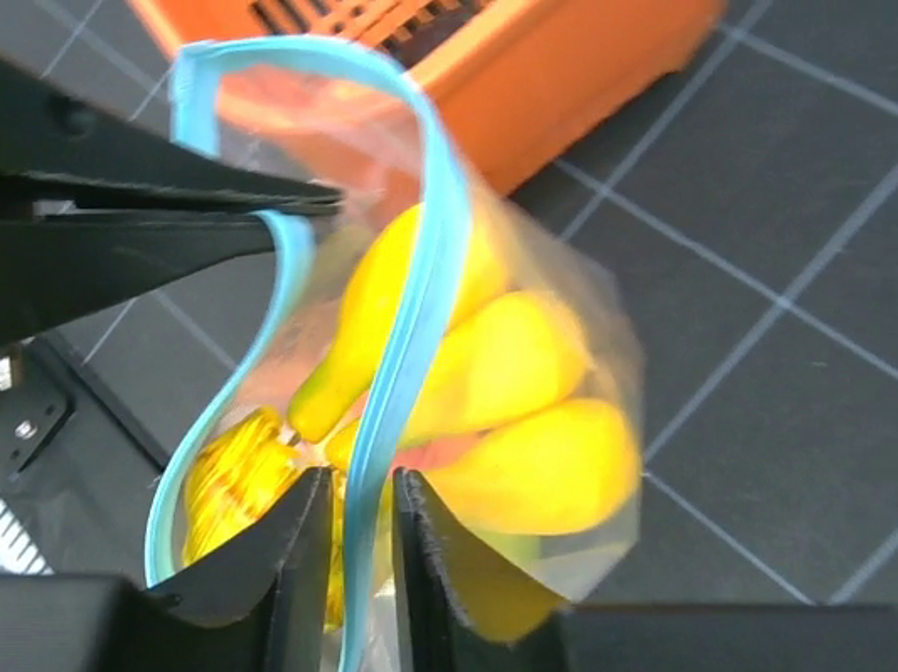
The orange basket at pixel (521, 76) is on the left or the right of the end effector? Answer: right
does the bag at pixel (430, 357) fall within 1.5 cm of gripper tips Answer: nope
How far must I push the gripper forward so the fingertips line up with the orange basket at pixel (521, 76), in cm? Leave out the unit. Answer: 18.1
